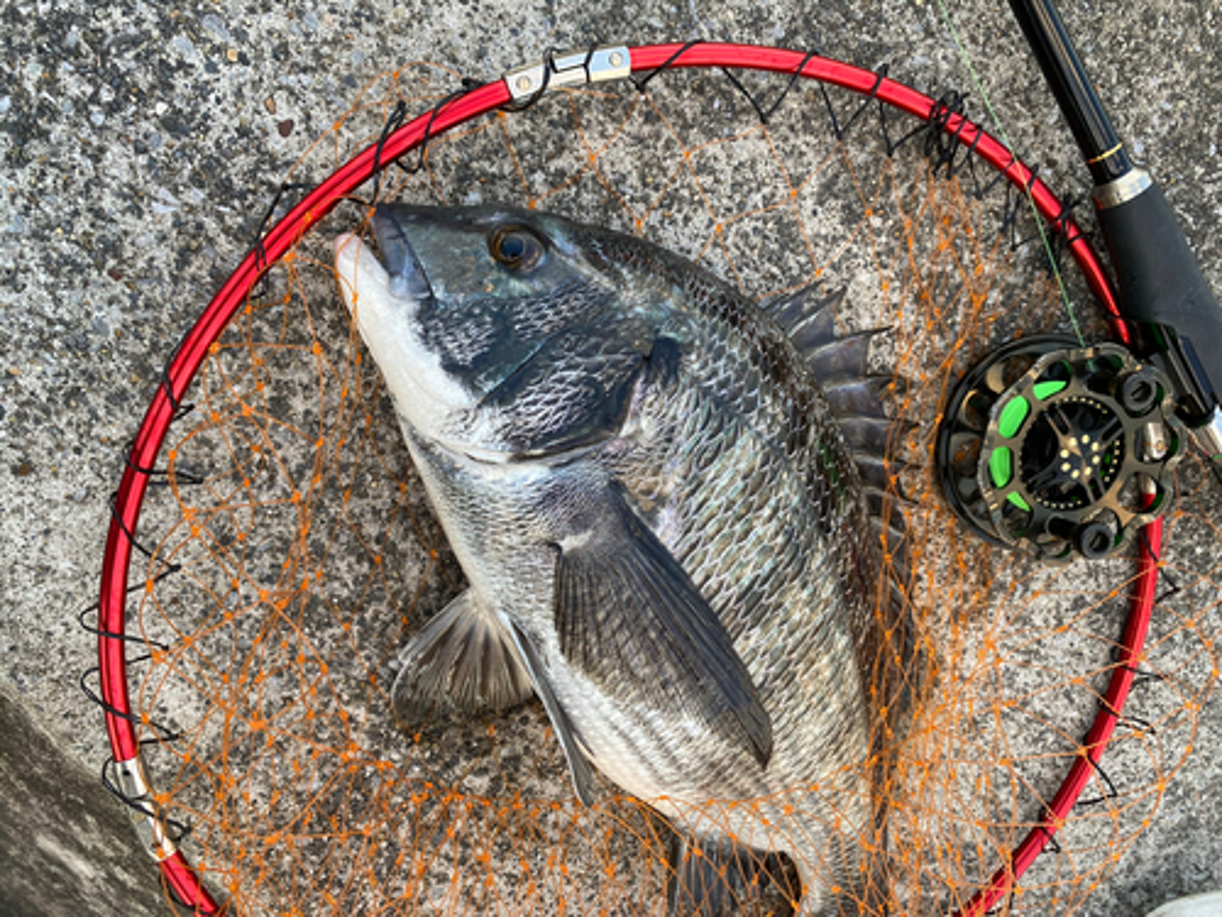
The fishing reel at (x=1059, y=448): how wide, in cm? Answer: Looks like 10.2 centimeters.
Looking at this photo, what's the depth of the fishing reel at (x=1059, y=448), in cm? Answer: Its depth is about 35.4 centimeters.
